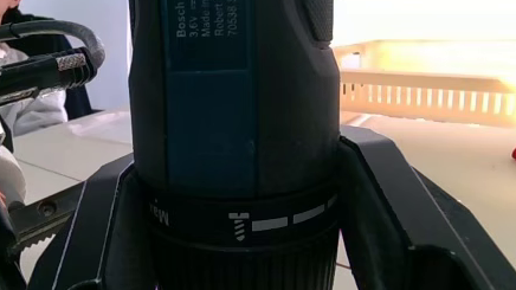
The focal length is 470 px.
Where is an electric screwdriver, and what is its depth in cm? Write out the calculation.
Location: (236, 75)
Edges: (131, 103), (338, 96)
Size in the image = sqrt((338 - 131)**2 + (103 - 96)**2) = 207 px
Real size ~ 3.4 cm
Distance from the camera = focal length * real size / size in the image = 470 * 3.4 / 207 = 7.7 cm
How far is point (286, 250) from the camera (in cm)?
7.9
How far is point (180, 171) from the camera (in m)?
0.077
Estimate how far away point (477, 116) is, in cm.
44.9
